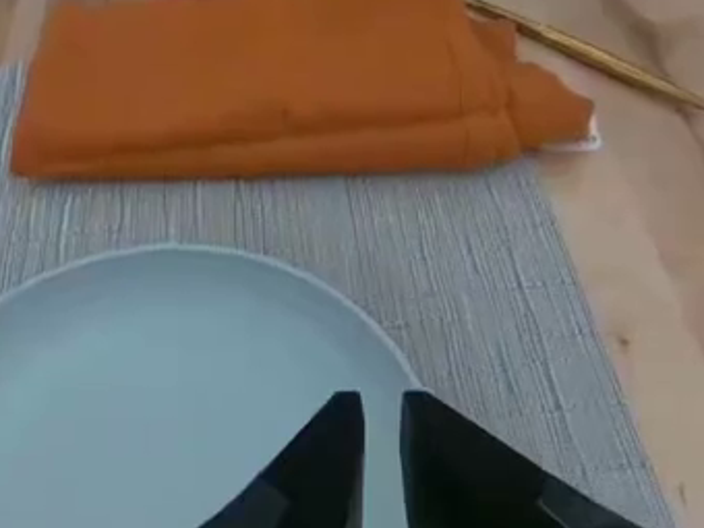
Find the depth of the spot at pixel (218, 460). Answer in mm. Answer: 234 millimetres
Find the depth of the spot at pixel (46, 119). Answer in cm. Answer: 30.2 centimetres
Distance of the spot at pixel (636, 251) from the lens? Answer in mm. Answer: 297 millimetres
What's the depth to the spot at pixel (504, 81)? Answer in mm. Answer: 315 millimetres
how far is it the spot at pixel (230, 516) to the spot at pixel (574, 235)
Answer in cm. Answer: 26.6 centimetres
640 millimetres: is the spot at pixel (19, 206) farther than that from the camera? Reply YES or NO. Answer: NO
